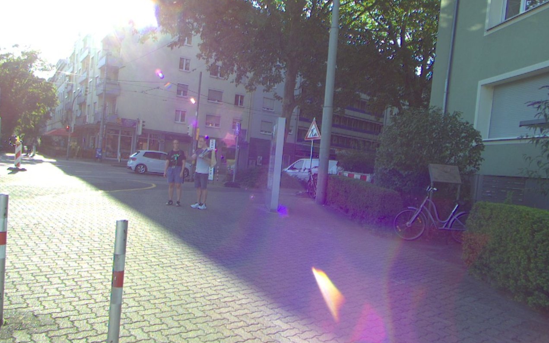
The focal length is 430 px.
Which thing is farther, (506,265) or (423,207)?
(423,207)

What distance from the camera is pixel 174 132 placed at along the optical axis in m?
45.4

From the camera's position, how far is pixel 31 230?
6283 millimetres

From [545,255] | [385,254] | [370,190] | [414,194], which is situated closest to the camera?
[545,255]

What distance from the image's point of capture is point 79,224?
7.09 meters

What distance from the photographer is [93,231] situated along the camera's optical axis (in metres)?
6.65

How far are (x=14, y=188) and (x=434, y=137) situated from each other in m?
10.7

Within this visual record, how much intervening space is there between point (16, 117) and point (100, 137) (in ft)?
31.7

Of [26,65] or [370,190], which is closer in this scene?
[370,190]

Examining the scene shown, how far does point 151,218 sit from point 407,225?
17.1 feet

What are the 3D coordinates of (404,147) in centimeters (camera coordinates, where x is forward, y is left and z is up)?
(1001, -291, 52)

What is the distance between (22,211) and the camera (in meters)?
7.65

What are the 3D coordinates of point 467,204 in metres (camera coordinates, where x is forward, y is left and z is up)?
(8.92, -3.84, -0.65)

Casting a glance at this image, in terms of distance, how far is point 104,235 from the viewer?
6.55 metres

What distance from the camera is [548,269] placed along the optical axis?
4.62 metres

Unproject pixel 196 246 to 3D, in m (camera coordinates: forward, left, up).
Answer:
(6.51, 1.22, -1.11)

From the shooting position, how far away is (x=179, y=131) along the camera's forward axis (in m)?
45.8

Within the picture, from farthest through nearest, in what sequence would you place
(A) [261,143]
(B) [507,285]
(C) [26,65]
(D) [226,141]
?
(A) [261,143]
(D) [226,141]
(C) [26,65]
(B) [507,285]

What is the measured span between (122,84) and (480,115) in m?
37.1

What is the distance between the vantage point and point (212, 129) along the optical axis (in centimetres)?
4797

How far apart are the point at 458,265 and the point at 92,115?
46.3 m

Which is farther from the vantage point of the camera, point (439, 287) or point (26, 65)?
point (26, 65)

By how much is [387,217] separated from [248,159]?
42.4 m
